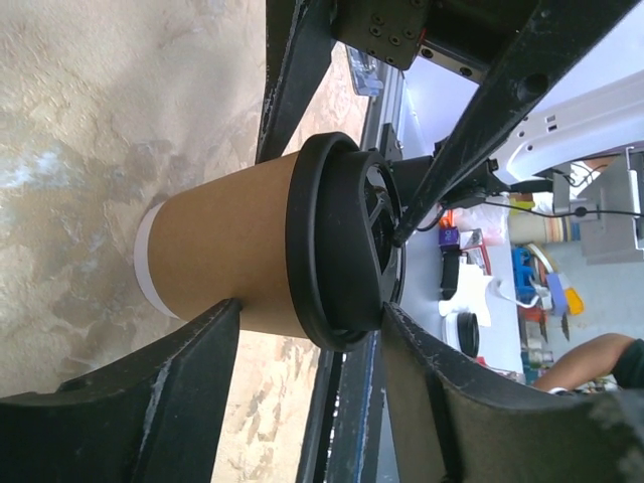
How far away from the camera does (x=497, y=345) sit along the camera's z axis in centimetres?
224.1

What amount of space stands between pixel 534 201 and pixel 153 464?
1.001m

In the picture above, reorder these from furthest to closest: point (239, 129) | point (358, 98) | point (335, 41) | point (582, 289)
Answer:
point (582, 289)
point (358, 98)
point (239, 129)
point (335, 41)

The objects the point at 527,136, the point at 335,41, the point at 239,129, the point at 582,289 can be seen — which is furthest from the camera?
the point at 582,289

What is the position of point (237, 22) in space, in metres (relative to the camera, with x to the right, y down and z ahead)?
(-0.062, -0.152, 0.266)

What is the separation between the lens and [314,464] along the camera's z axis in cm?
30.4

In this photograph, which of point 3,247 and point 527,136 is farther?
point 527,136

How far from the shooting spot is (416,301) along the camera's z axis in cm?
63.0

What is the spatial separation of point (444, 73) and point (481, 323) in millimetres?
519

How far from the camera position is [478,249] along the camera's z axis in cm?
86.0

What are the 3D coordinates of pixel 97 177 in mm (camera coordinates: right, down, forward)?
(-97, -28, 163)

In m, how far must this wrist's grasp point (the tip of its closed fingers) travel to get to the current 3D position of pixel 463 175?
0.081

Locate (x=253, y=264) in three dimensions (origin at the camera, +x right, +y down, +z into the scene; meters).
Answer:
(-0.026, 0.007, 0.138)

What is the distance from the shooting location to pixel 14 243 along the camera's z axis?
13.3cm

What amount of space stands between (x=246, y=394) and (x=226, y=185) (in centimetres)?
14.0

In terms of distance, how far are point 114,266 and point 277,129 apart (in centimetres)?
9.1

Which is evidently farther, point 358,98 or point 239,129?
point 358,98

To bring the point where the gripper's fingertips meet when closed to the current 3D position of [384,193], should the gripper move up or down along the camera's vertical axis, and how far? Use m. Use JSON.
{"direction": "up", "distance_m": 0.046}

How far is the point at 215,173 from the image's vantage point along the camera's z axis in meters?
0.231

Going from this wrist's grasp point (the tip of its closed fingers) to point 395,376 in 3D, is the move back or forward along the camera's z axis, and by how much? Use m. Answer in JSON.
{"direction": "back", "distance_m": 0.039}

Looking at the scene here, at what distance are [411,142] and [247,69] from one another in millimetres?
493

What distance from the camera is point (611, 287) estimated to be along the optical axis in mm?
2504

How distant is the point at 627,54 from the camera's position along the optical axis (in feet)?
2.015

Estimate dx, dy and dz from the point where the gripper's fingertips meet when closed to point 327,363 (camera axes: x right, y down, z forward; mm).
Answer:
(7, 80, 197)

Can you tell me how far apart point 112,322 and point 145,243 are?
1.42 inches

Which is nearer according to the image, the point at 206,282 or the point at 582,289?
the point at 206,282

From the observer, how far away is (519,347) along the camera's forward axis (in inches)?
89.72
